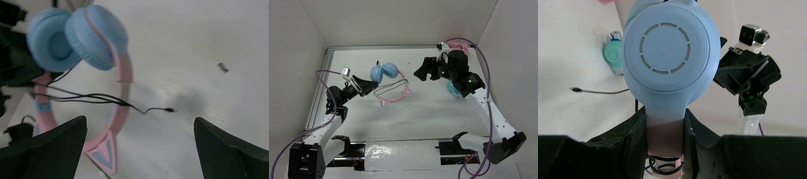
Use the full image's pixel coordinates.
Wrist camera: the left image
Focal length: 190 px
From the end effector fingertips to the cups seen at (79, 36) it is 13.6 centimetres.
